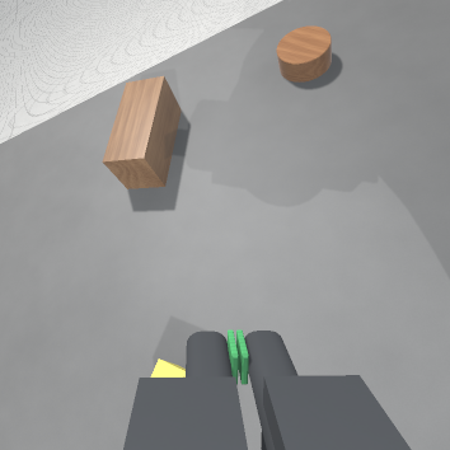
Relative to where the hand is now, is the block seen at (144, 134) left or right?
left
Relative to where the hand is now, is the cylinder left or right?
right
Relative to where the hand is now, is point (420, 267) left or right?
right
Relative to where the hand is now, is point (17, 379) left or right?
left
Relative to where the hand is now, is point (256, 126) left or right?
right
